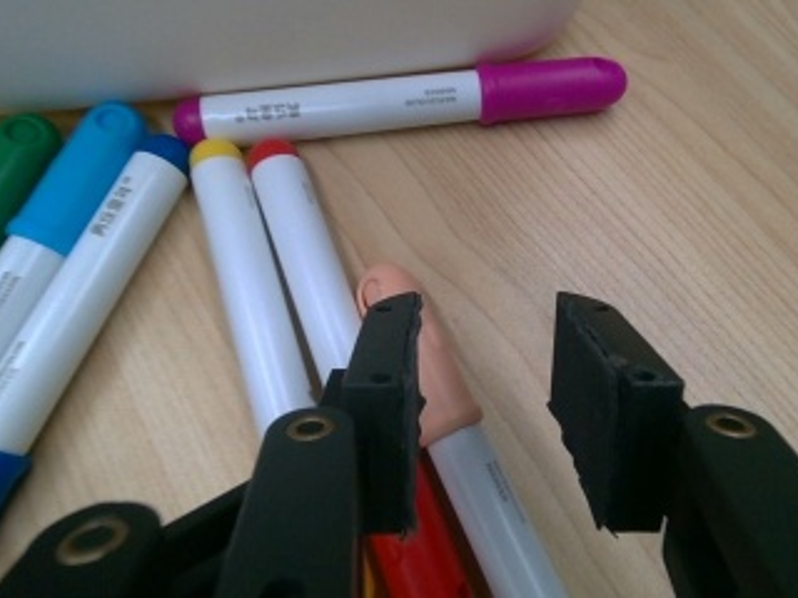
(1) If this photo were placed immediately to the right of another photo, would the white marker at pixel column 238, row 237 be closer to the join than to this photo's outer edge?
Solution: yes
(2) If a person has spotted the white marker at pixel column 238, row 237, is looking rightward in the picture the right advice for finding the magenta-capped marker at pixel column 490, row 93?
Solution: yes
